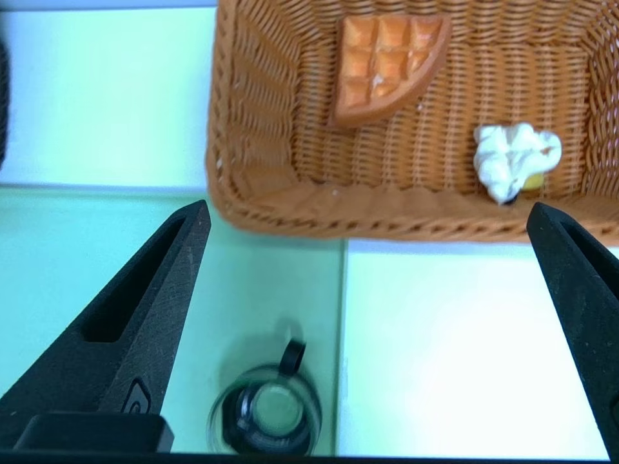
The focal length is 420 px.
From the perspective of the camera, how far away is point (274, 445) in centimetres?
32.2

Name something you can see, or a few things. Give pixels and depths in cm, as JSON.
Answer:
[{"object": "waffle slice", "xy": [385, 65], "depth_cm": 29.2}]

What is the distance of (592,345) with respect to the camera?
0.08m

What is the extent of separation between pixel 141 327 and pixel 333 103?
0.26 metres

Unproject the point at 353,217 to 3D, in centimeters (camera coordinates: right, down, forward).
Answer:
(2.7, -0.9, 25.2)

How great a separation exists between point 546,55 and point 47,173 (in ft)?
1.41

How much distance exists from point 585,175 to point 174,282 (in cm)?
31.1

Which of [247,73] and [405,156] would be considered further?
[405,156]

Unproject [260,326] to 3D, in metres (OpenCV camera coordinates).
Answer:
(-0.040, 0.077, 0.343)

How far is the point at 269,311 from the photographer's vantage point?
1.124ft

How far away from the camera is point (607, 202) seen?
0.26 m

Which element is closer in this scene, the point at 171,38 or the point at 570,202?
the point at 570,202

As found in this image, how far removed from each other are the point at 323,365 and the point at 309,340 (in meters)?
0.02

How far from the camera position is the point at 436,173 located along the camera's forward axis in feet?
1.04

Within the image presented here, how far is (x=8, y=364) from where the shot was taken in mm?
377

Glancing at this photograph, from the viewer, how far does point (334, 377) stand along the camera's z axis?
1.083ft

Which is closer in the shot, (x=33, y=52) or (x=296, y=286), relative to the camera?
(x=296, y=286)

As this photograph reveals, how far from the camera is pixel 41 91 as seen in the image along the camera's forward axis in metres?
0.40
